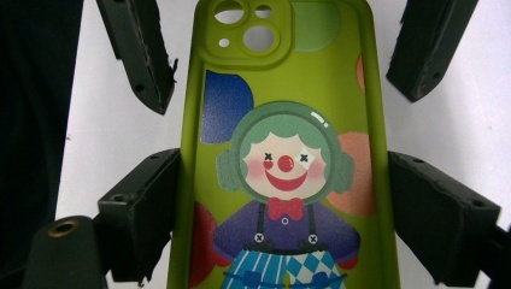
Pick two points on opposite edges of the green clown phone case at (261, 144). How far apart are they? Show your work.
Physical size ≈ 6.3 cm
Edge pixels: (182, 144), (385, 144)
Size in the image = 385 − 182 = 203 px
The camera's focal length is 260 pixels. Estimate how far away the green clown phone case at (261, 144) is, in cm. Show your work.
Distance from the camera = focal length × physical size ÷ size in the image = 260 × 6.3 ÷ 203 = 8.1 cm
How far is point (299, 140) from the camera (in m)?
0.08
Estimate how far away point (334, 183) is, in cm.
7.9
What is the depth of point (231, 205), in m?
0.08
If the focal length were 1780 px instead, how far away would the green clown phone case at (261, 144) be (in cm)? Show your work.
Distance from the camera = focal length × physical size ÷ size in the image = 1780 × 6.3 ÷ 203 = 55.2 cm
